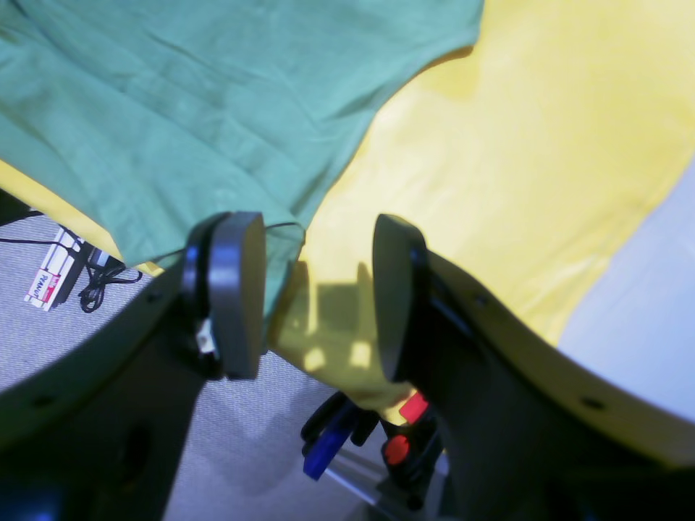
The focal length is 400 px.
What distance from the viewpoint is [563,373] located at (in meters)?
0.064

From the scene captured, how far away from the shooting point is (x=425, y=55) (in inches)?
9.88

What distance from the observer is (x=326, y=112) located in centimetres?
25.0

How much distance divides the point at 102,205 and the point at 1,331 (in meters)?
0.910

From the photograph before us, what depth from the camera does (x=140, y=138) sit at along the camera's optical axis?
0.231 m

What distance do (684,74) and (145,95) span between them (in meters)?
0.353

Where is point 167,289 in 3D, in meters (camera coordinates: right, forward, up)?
(-0.039, 0.084, -0.006)

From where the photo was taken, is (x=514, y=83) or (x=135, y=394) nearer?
(x=135, y=394)

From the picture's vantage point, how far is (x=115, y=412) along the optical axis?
0.197 feet

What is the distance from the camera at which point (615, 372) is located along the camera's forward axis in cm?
32.2

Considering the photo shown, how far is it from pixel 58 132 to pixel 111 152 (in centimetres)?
3.1

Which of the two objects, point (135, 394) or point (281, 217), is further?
point (281, 217)

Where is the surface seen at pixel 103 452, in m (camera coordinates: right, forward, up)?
(-0.038, 0.058, -0.030)

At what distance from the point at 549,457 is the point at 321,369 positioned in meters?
0.208

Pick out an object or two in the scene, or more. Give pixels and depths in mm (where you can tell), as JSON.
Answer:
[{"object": "power strip", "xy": [51, 279]}, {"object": "clamp", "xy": [399, 434], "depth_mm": 269}]

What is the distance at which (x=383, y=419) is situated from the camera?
0.901 feet

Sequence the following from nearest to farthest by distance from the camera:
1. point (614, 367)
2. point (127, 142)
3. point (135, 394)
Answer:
1. point (135, 394)
2. point (127, 142)
3. point (614, 367)

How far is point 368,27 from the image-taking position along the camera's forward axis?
24.5 cm
